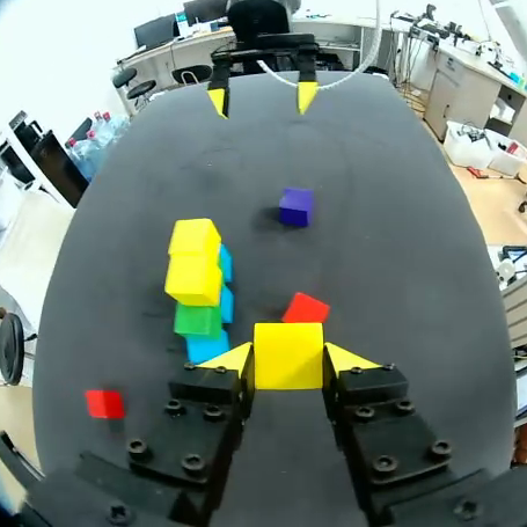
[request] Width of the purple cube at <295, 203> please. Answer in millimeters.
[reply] Approximately 35 mm.
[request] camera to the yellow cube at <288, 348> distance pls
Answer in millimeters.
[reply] Depth: 103 mm.
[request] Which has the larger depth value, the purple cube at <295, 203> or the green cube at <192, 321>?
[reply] The purple cube is the farther one.
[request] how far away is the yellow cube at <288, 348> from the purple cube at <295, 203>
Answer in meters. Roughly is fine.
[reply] Close to 0.18 m.
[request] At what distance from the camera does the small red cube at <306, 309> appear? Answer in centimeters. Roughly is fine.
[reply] About 20 cm from the camera.
